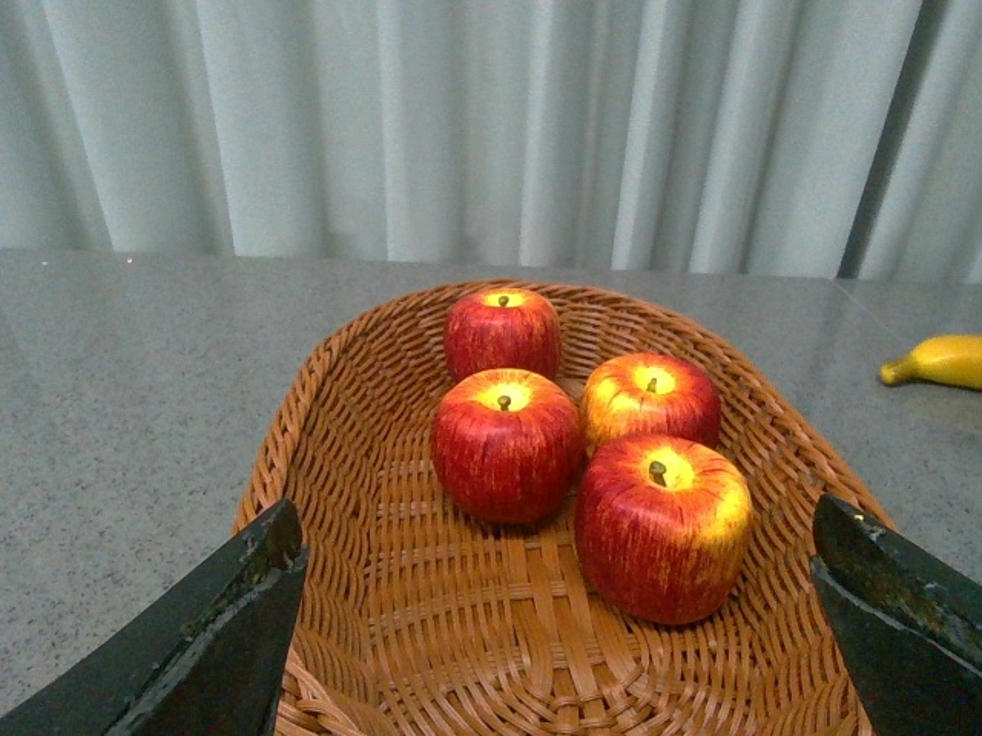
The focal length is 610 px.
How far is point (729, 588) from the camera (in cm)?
23.2
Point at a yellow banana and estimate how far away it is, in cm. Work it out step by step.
Location: (945, 359)
Opposite edges: (930, 338), (930, 381)
Apparent span = 381 - 338 = 43 px
True span ≈ 3.3 cm
Distance = focal length · true span / apparent span = 610 · 3.3 / 43 = 46.8 cm
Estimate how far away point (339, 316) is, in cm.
53.0
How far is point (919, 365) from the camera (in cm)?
44.5
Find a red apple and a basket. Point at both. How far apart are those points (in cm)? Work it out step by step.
Red apple: pixel (499, 328), depth ≈ 33.9 cm
Basket: pixel (445, 621), depth ≈ 24.4 cm
Difference across the image ≈ 12.7 cm
Depth difference = 33.9 - 24.4 = 9.5 cm
Distance = √(difference across the image² + depth difference²) = √(12.7² + 9.5²) = 15.9 cm
